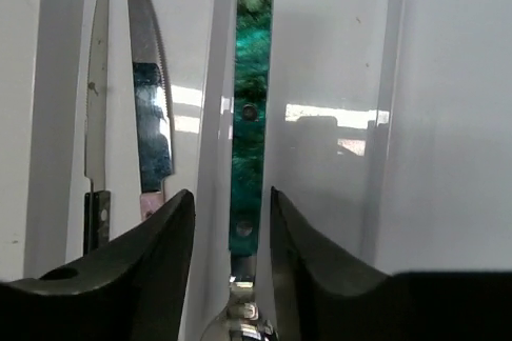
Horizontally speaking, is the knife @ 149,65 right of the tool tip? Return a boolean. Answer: false
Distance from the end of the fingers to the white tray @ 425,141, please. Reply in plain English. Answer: Estimated at 10.4 cm.
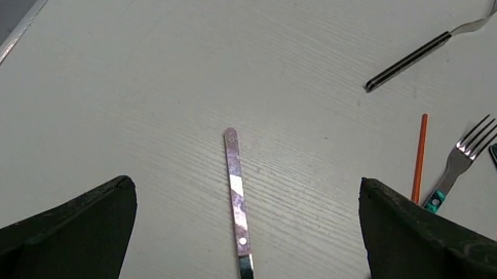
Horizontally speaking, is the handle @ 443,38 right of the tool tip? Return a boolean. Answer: true
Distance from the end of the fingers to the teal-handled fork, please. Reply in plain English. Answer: Estimated at 35.5 cm.
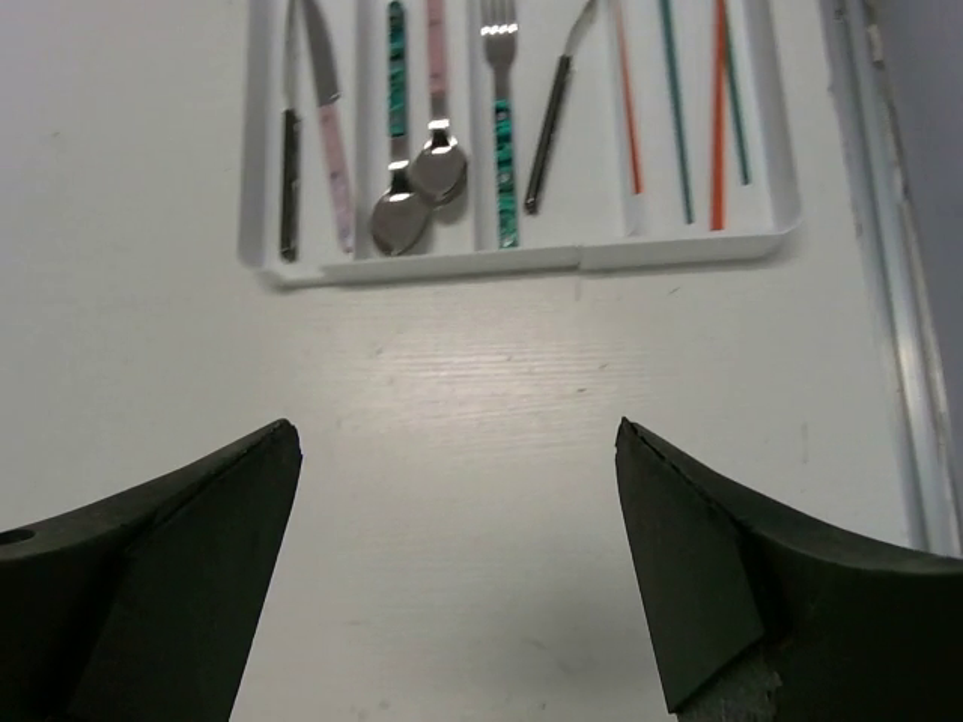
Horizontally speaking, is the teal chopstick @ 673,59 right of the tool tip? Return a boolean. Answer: true
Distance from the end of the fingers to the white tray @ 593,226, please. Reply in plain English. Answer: Estimated at 29.0 cm.
